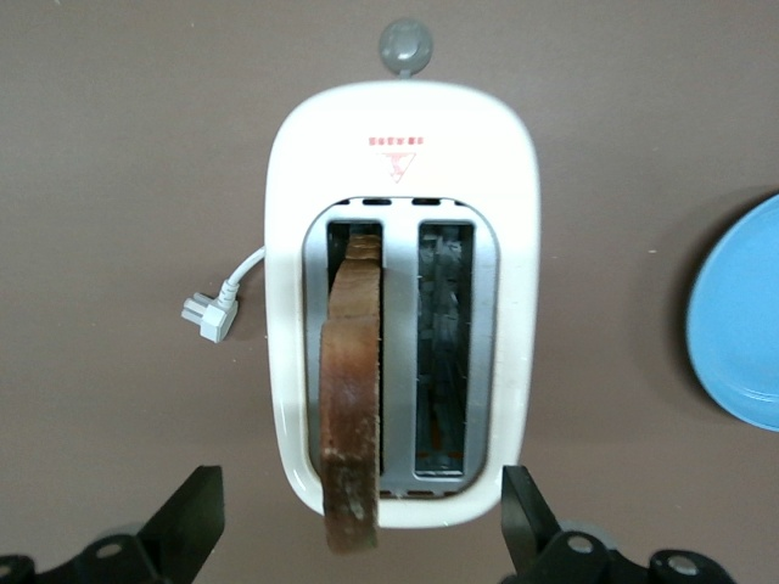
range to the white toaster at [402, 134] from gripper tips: 13.7 cm.
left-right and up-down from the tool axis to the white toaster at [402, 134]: 1.4 cm right; 12.8 cm up.
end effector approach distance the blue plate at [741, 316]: 21.1 cm.
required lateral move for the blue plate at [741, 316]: Right.
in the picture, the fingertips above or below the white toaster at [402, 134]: Below.
